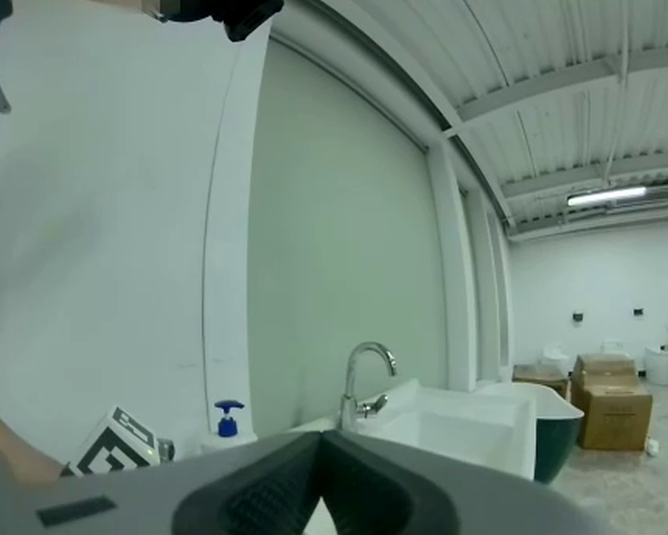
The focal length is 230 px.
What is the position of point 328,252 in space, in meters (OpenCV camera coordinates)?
(-0.021, -0.059, 0.940)

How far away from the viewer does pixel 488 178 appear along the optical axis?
9.052 feet

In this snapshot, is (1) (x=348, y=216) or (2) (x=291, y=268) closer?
(2) (x=291, y=268)

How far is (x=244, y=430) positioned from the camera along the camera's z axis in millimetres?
406

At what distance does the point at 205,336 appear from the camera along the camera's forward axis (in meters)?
0.411

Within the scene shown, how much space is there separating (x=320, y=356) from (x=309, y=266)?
33.2 cm

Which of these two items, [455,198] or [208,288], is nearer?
[208,288]

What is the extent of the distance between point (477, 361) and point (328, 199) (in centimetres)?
252.4

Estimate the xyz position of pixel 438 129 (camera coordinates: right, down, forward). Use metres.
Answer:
(0.951, -1.274, 1.984)

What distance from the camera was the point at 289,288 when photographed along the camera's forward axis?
76.7 centimetres

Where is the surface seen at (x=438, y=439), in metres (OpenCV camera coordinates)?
(0.371, 0.562, 0.628)

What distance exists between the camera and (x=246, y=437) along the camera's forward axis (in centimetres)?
29.4

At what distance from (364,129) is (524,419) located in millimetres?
1624

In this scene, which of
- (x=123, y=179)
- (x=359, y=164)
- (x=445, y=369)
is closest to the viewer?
(x=123, y=179)

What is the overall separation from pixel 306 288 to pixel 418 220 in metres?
1.180

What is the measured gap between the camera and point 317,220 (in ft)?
3.063

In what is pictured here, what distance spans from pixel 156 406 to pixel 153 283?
0.765ft

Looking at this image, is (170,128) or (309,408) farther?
(309,408)

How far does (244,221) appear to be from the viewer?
531mm

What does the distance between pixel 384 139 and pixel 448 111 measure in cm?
80.6

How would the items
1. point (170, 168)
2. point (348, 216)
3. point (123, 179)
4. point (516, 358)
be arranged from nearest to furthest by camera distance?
point (123, 179) → point (170, 168) → point (348, 216) → point (516, 358)

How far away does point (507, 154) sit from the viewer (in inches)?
101.80

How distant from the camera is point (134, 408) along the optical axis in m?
0.285
